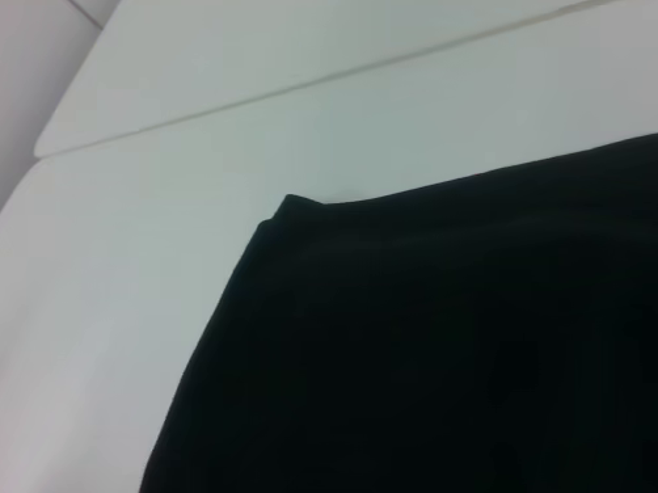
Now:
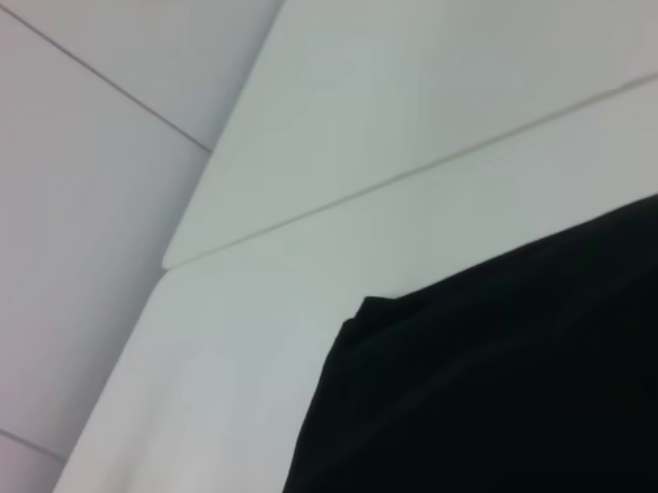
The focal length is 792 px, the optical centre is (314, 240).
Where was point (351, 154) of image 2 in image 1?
[273, 45]
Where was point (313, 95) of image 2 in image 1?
out of view
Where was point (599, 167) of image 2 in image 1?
[586, 85]
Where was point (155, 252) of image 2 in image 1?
[26, 137]
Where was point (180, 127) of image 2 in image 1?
out of view
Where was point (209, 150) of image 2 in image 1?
[99, 26]
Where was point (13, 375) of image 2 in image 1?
out of view
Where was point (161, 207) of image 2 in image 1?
[38, 86]
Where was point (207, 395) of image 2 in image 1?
[77, 308]
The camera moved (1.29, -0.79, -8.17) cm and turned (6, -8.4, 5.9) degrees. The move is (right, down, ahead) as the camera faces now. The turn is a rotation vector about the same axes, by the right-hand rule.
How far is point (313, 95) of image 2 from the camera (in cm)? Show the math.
Match in image 1: out of view, so can't triangulate
Depth ≈ 80.1 cm
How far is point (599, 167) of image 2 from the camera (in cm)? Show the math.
Match in image 1: (586, 85)
Lens distortion: small
Corrected for the turn = (586, 85) rotated by (-6, 8.4, -5.9) degrees = (703, 128)
Parallax in x = 703 - 599 = 104 px
Pixels from centre = 703 - 314 = 389 px
Depth = (focal length * move right - pixels from centre * move ahead) / parallax = (792 * 1.29 - 389 * (-8.17)) / 104 = (1021.68 - (-3178.13)) / 104 = 4199.81 / 104 = 40.4 cm
